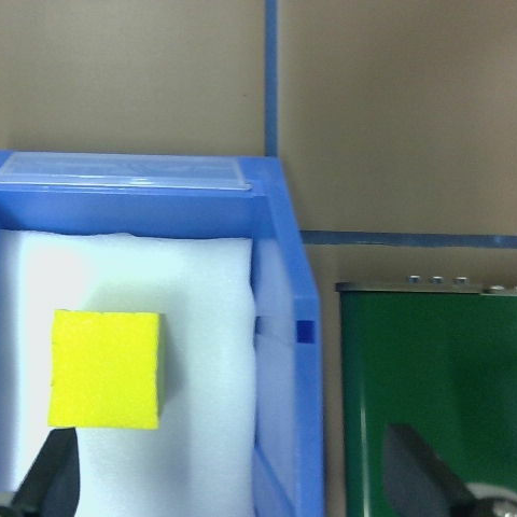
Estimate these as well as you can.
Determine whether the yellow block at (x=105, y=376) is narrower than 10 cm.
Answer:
yes
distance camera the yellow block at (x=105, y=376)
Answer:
around 26.4 cm
